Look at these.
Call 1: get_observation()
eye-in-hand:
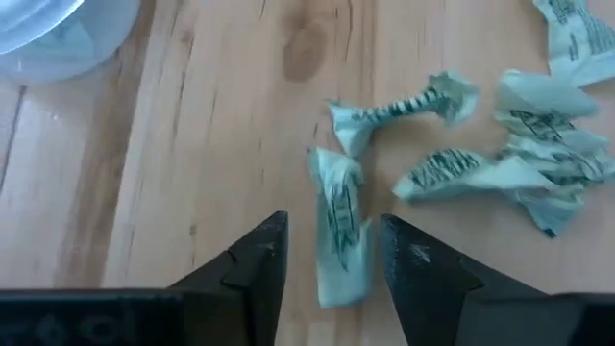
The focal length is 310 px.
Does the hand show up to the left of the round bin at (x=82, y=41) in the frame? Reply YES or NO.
NO
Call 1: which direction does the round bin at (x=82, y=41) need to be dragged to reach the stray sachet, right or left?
right
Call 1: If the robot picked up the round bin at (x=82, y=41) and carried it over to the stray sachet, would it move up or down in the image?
down
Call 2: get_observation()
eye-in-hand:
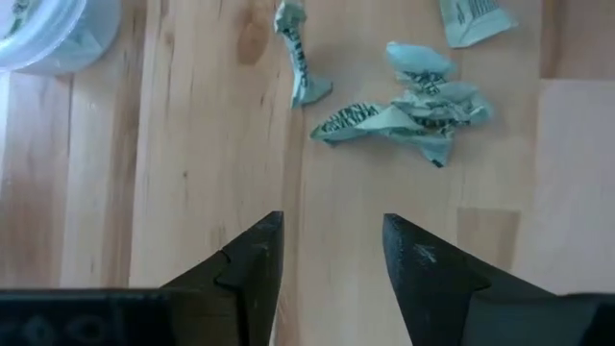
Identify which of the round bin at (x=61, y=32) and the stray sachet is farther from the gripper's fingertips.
round bin
